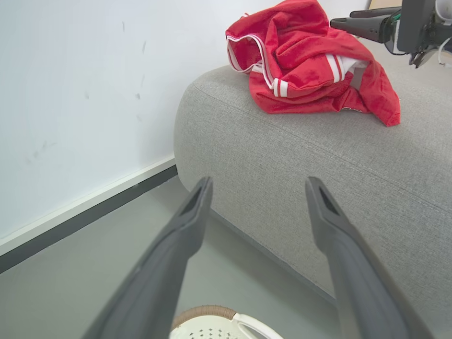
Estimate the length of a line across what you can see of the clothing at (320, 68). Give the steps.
True size: about 13.8 cm
Endpoints: (276, 113), (353, 36)
Size in the image = sqrt((353 - 276)^2 + (113 - 36)^2) = 109 px
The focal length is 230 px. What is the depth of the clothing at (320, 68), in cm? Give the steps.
Depth = focal length * true size / size in the image = 230 * 13.8 / 109 = 29.1 cm
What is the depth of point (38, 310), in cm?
35.9
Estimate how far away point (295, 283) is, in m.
0.476
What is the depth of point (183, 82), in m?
0.542
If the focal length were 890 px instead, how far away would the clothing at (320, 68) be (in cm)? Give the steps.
Depth = focal length * true size / size in the image = 890 * 13.8 / 109 = 112.7 cm
